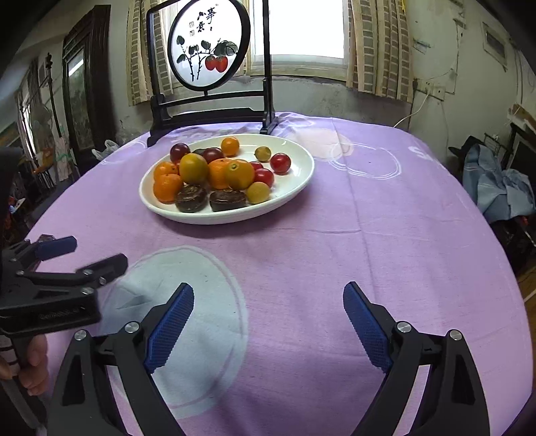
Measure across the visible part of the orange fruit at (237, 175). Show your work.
Real size: about 3.5 cm
Endpoints: (225, 175), (254, 175)
Size in pixels = 254 - 225 = 29 px
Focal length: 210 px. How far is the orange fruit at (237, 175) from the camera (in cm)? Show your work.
Depth = focal length * real size / size in pixels = 210 * 3.5 / 29 = 25.3 cm
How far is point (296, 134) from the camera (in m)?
0.436
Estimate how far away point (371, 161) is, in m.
0.338
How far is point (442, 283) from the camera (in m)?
0.154
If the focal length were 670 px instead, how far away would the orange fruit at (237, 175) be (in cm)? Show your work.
Depth = focal length * real size / size in pixels = 670 * 3.5 / 29 = 80.9 cm
